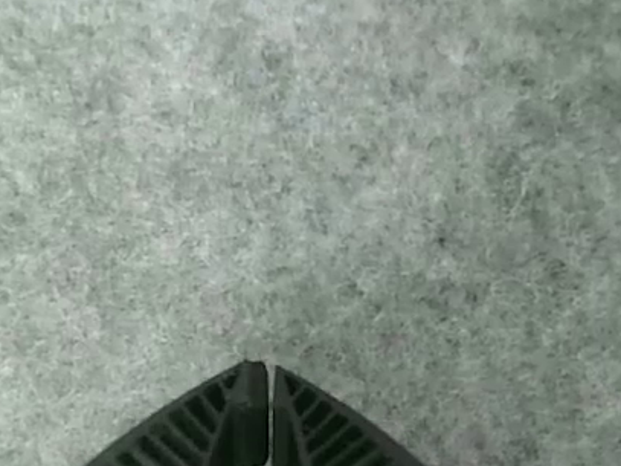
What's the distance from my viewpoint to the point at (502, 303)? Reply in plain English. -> From where the picture was taken, the point at (502, 303) is about 13.7 centimetres away.
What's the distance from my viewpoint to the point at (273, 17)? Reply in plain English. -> From where the picture was taken, the point at (273, 17) is about 14.5 centimetres away.
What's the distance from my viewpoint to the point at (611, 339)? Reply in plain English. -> From where the picture was taken, the point at (611, 339) is about 13.6 centimetres away.
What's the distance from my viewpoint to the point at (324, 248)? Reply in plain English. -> From where the picture was taken, the point at (324, 248) is about 13.9 centimetres away.
